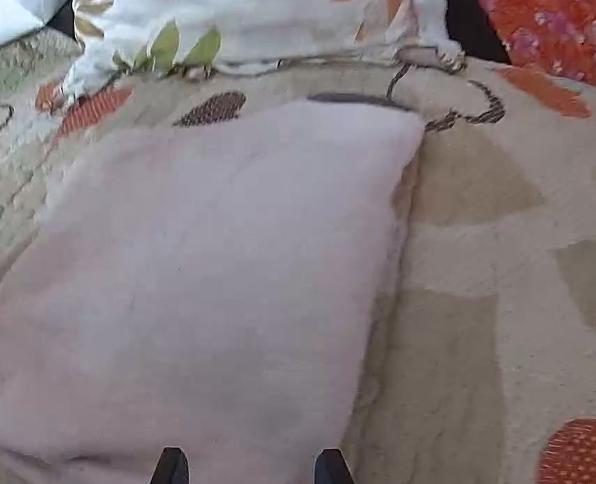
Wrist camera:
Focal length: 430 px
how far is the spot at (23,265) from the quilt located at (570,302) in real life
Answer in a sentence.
The segment joining the quilt located at (570,302) and the spot at (23,265) has a length of 0.298 m.
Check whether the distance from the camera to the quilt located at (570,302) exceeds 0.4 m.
no
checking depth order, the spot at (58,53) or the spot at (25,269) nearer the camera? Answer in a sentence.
Between the spot at (58,53) and the spot at (25,269), the one closer to the camera is the spot at (25,269).
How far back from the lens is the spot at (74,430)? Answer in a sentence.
The spot at (74,430) sits 0.140 m from the camera.
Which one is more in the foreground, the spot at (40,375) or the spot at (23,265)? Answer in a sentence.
Weighing the spot at (40,375) against the spot at (23,265) for camera distance, the nearer is the spot at (40,375).
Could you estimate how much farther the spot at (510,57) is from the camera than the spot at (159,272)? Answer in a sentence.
The depth offset of the spot at (510,57) relative to the spot at (159,272) is 0.236 m.
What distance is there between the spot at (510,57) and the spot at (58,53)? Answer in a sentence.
The actual distance between the spot at (510,57) and the spot at (58,53) is close to 0.660 m.
